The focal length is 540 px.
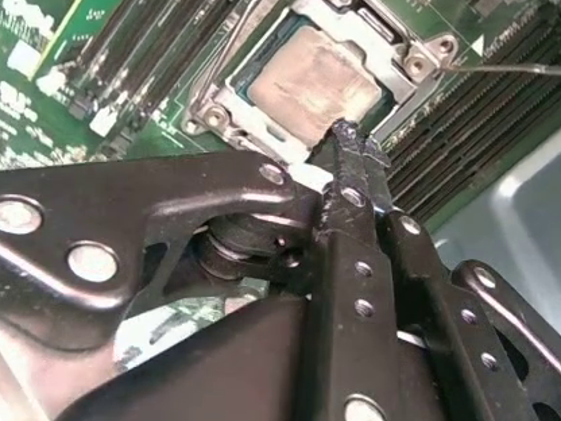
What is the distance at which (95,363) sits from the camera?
0.229 feet

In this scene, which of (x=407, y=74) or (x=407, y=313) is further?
(x=407, y=74)

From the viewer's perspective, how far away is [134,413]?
0.059 meters

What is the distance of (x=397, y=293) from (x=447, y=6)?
13.7 cm

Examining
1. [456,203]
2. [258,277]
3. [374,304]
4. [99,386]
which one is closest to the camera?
[99,386]

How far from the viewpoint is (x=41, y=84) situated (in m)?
0.202

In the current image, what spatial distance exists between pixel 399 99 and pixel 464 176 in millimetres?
51

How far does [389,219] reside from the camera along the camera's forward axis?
12.4 cm

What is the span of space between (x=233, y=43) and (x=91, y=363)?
16.2cm

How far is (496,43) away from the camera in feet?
0.666

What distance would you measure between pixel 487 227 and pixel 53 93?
0.632 feet

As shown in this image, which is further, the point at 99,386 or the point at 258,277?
the point at 258,277

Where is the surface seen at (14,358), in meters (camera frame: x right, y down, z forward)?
(-0.032, 0.018, 0.066)

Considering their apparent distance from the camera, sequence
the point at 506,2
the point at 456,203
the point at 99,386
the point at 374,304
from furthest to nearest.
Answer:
the point at 456,203 → the point at 506,2 → the point at 374,304 → the point at 99,386

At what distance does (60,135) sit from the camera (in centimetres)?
23.8

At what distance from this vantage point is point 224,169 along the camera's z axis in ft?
0.348

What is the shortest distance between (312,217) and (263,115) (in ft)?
0.367

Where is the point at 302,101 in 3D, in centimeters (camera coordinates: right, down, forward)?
(0.9, -4.4, 21.3)

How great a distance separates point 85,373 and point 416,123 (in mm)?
185

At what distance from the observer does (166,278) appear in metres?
0.100

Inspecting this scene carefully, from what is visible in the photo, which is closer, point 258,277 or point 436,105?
point 258,277

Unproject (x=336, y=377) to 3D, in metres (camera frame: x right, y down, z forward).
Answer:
(0.007, 0.021, 0.067)

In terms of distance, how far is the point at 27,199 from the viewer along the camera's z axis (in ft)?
0.247
